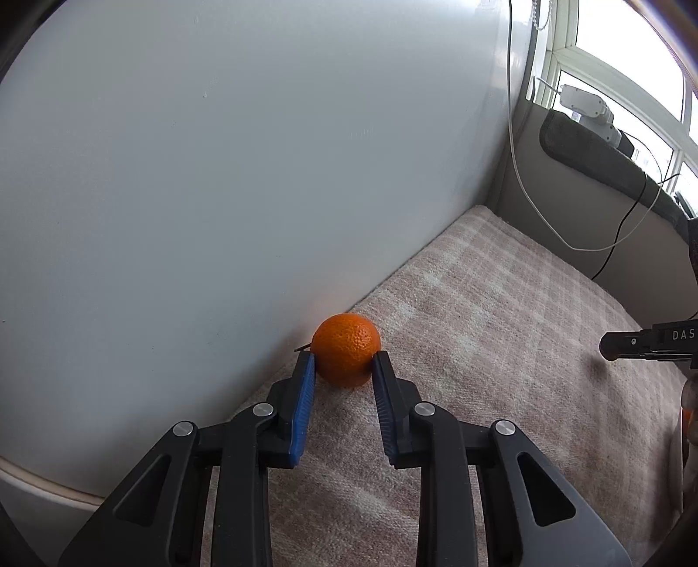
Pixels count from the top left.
The estimated depth of the orange located at (346, 350) from the camera is 11 cm.
The range from the camera to the pale grey wall located at (218, 196) is 6 cm.
The point at (191, 376) appears at a camera distance of 8 cm.
The point at (532, 272) is at a depth of 24 cm.
